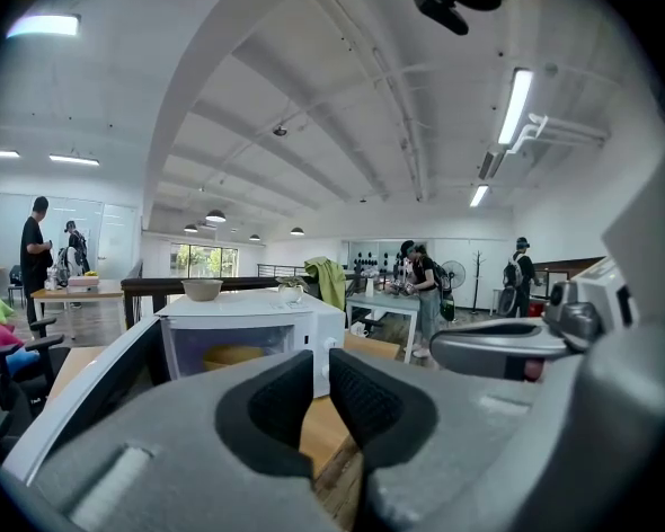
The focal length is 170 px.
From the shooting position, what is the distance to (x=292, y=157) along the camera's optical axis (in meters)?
3.568

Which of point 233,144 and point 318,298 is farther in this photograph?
point 233,144

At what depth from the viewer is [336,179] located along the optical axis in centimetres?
467.3

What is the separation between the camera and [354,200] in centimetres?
573.9

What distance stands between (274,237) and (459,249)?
639.0cm

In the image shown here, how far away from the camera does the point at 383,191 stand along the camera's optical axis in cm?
491.7

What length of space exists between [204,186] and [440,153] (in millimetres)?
5914

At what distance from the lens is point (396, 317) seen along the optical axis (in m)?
3.845

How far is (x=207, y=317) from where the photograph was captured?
284mm

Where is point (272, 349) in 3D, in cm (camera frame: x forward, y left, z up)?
(55.0, 21.4, -30.4)

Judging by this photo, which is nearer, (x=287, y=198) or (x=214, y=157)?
(x=214, y=157)

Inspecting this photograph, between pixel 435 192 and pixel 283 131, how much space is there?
462.8 centimetres

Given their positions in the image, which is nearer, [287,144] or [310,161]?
[287,144]

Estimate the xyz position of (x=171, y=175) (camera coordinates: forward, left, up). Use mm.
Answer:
(3035, 4148, 2418)

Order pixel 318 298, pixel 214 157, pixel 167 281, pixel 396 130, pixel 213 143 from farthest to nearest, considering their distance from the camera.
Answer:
pixel 214 157, pixel 213 143, pixel 396 130, pixel 318 298, pixel 167 281

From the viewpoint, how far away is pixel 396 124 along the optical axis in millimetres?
2190

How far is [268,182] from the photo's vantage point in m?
4.570

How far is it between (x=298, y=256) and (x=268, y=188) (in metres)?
2.560

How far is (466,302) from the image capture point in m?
4.251

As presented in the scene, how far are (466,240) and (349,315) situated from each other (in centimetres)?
468.9

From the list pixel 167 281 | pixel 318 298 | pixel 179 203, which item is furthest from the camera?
pixel 179 203

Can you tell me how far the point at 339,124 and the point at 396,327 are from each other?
3.941 meters

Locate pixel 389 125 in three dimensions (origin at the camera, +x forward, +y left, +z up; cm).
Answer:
(242.0, -102.7, 244.5)
